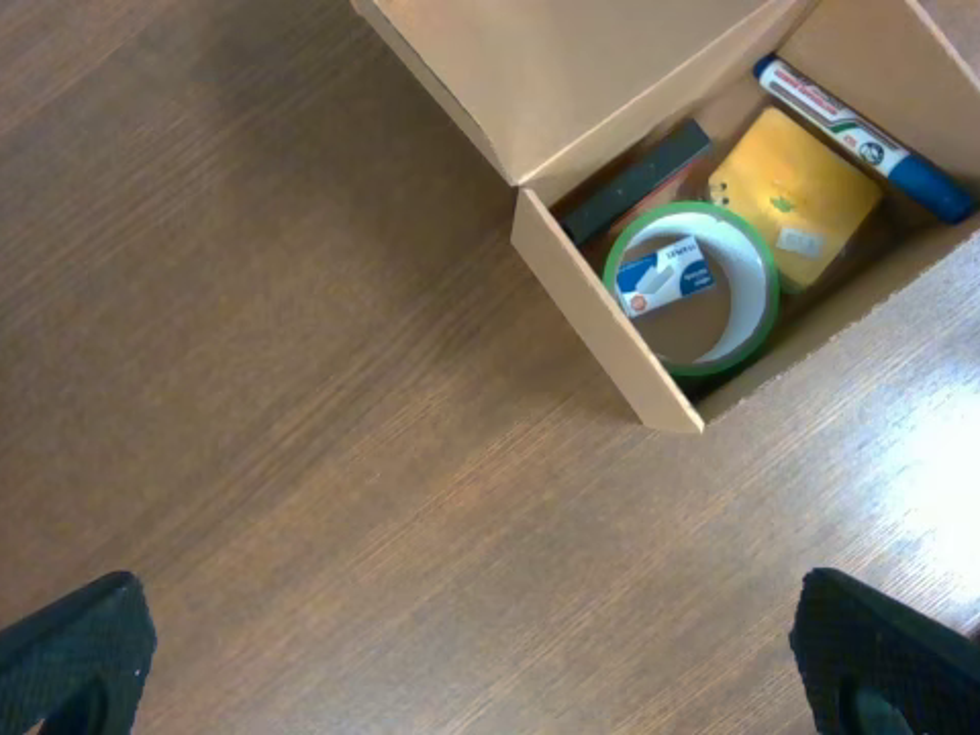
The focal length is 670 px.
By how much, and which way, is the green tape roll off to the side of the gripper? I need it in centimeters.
13.2 cm right.
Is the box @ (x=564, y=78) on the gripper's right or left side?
Right.
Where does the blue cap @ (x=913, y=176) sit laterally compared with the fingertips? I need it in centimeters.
21.7 cm right.
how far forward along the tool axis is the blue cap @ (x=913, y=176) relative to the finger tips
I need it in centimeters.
26.9 cm.
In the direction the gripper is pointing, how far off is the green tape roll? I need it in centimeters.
27.2 cm.
